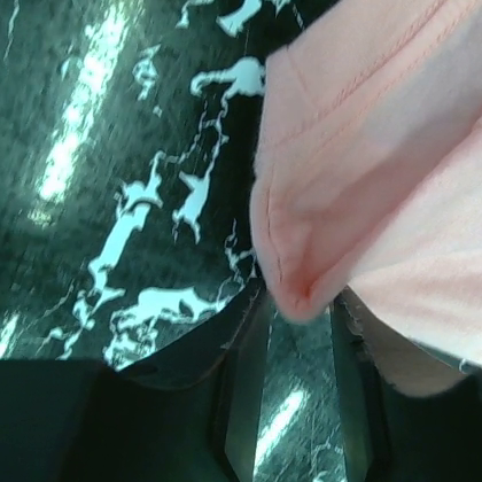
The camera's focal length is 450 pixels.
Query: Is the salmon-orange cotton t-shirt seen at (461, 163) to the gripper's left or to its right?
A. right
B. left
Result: A
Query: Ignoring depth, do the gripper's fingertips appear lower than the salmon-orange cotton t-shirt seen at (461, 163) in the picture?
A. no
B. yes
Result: B
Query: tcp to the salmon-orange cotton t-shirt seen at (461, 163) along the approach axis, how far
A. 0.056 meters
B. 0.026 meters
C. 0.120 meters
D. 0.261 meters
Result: B
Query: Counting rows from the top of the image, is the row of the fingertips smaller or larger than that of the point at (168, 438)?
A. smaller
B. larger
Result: A
